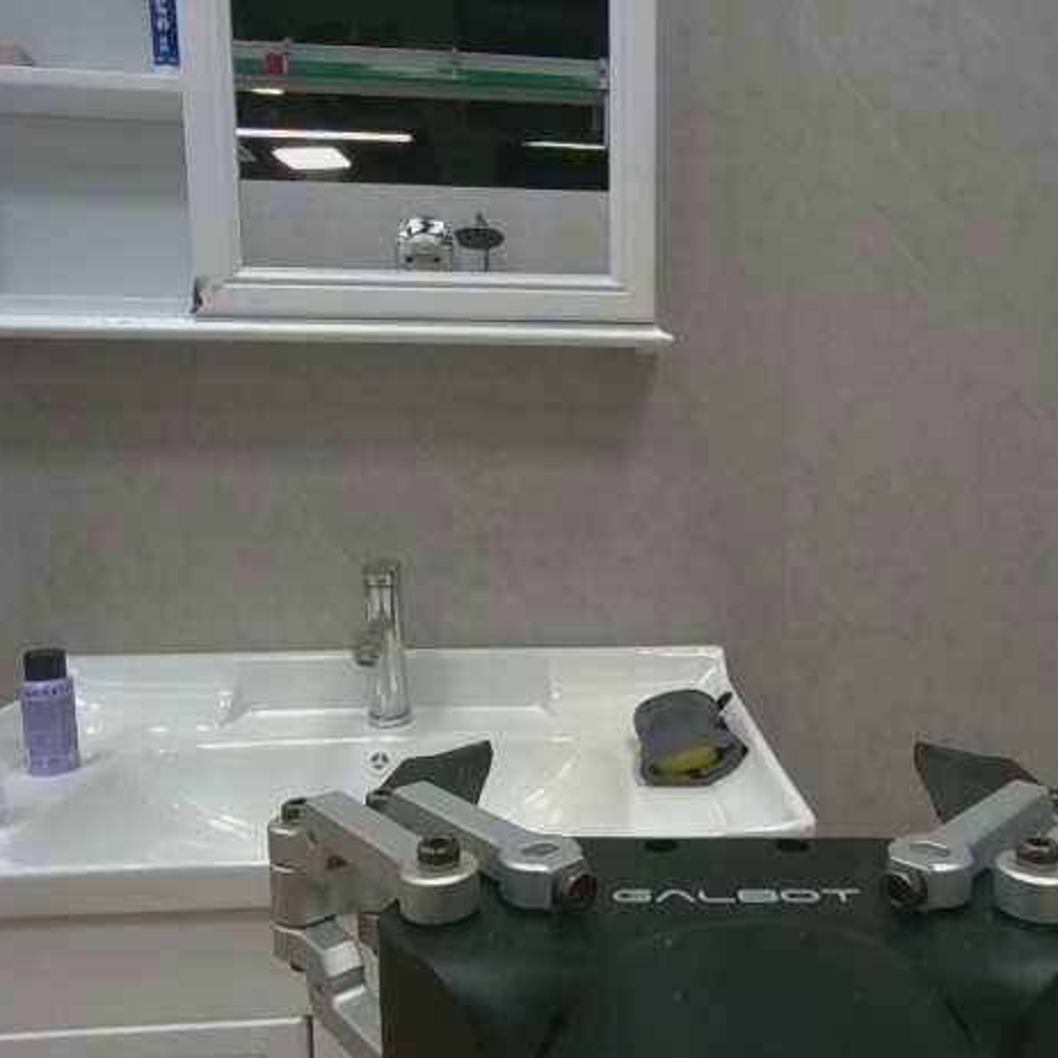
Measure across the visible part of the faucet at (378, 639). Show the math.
Physical span ~ 19.8 cm
Edges: (373, 561), (385, 727)
Span in pixels = sqrt((385 - 373)**2 + (727 - 561)**2) = 166 px
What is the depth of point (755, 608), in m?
1.160
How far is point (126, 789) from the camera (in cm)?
91.2
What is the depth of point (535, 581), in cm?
112.1
